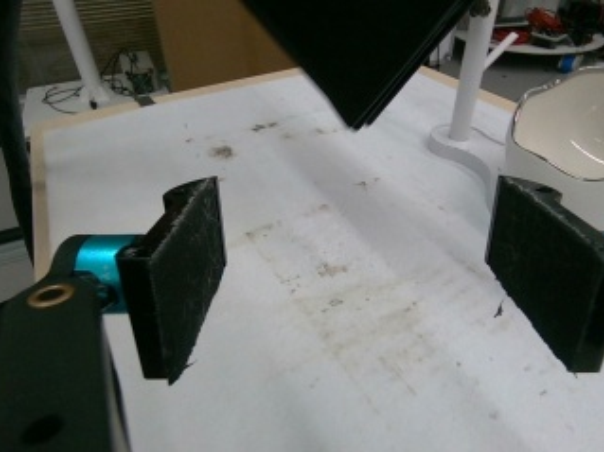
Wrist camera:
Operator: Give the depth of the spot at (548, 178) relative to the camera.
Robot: 26.0cm
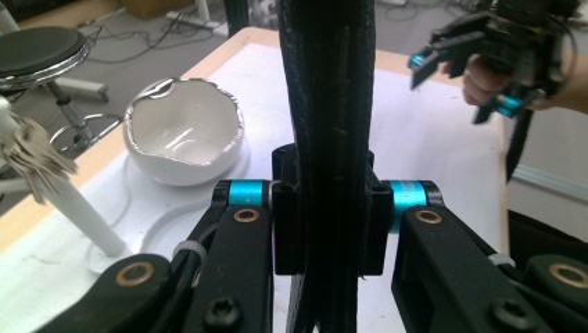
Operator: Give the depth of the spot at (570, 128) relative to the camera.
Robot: 139.3cm
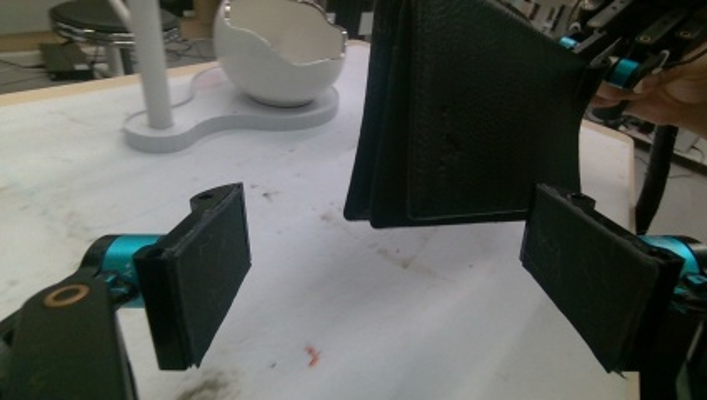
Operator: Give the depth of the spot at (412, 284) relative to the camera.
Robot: 23.3cm
